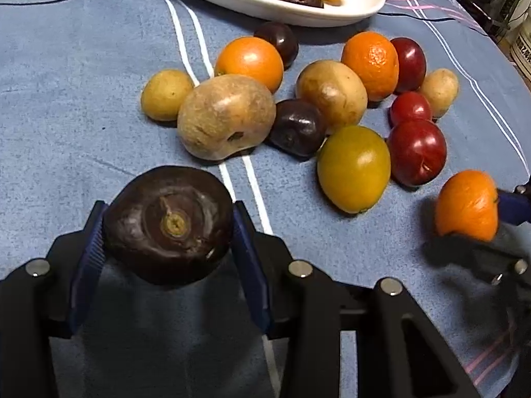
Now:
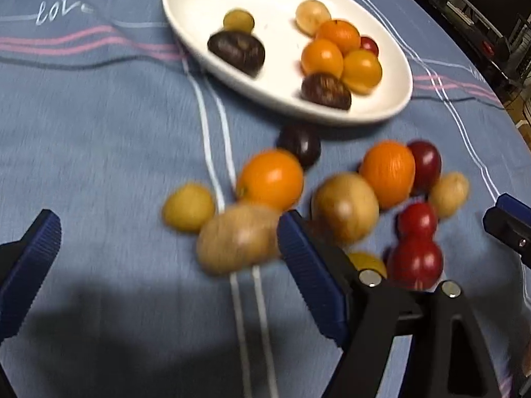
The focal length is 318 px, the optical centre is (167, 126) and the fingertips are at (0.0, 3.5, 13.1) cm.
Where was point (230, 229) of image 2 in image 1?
[208, 94]
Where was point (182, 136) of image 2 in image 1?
[157, 42]
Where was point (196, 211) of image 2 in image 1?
[173, 88]
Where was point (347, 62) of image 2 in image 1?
out of view
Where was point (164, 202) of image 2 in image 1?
[142, 93]
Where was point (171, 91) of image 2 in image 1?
[143, 7]
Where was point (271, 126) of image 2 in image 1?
[245, 29]
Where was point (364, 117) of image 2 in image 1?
[338, 14]
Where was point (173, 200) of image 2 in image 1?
[149, 85]
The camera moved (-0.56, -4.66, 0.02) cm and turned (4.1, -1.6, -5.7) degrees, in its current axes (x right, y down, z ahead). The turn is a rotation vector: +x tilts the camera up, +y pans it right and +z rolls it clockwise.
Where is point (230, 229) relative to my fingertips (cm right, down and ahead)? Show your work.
In image 1: (208, 94)
Lens distortion: small
With the camera's turn undone = (208, 94) rotated by (-4.1, 1.6, 5.7) degrees = (219, 121)
Shift in y = 121 - 229 = -108 px
Pixels from centre = 121 - 126 = -5 px
Depth = (focal length × move down - pixels from centre × move ahead) / shift = (318 × (-4.66) - (-5) × 0.02) / (-108) = (-1481.88 - (-0.1)) / (-108) = -1481.78 / (-108) = 13.7 cm
Right of the camera ≈ 2.9 cm
Down from the camera ≈ 4.7 cm
Offset = (right, down, depth) - fingertips = (2.9, 4.7, 13.7) - (0.0, 3.5, 13.1) = (2.9, 1.2, 0.6) cm
Between the fingers? maybe
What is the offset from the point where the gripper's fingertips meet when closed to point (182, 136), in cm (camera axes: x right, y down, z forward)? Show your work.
In image 1: (157, 42)
Lens distortion: small
With the camera's turn undone = (157, 42) rotated by (-4.1, 1.6, 5.7) degrees = (173, 66)
Shift in y = 66 - 136 = -70 px
Pixels from centre = 66 - 126 = -60 px
Depth = (focal length × move down - pixels from centre × move ahead) / shift = (318 × (-4.66) - (-60) × 0.02) / (-70) = (-1481.88 - (-1.2)) / (-70) = -1480.68 / (-70) = 21.2 cm
Right of the camera = (x - centre x) × depth / focal length = (182 - 167) × 21.2 / 318 = 1.0 cm
Down from the camera = (y - centre y) × depth / focal length = (136 - 126) × 21.2 / 318 = 0.7 cm
Offset = (right, down, depth) - fingertips = (1.0, 0.7, 21.2) - (0.0, 3.5, 13.1) = (1.0, -2.8, 8.1) cm
Between the fingers? no
